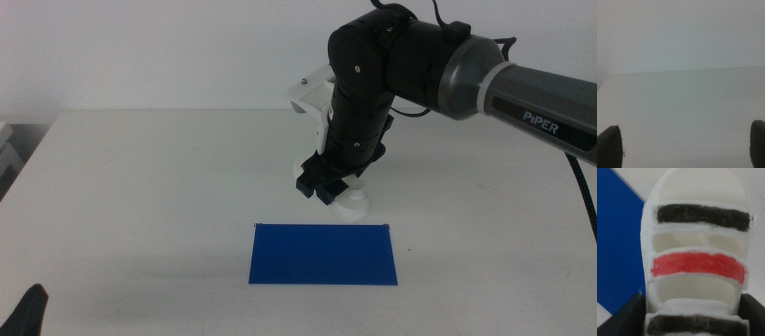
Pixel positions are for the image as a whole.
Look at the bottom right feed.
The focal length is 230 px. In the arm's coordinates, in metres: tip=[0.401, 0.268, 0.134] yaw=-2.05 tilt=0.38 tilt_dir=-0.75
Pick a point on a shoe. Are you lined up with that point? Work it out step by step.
Shoe: pixel (698, 234)
Going straight down, the gripper lands at: (688, 312)
Gap right in the image ≈ -0.001 m
Gap up in the image ≈ 0.038 m
Image right, in the arm's axes = (cos(yaw), sin(yaw)) = (cos(-2.05), sin(-2.05)) = (-0.461, -0.887)
Image up, in the arm's axes = (-sin(yaw), cos(yaw)) = (0.887, -0.461)
Move = gap right × image right + gap up × image up = -0.001 × (-0.461, -0.887) + 0.038 × (0.887, -0.461) = (0.034, -0.017) m
Goal = tip + move = (0.401, 0.268) + (0.034, -0.017) = (0.435, 0.251) m
Length of the move = √(0.034² + (-0.017)²) = 0.038 m
Lined up (within 0.02 m)? 0.038 ≥ 0.02, so no
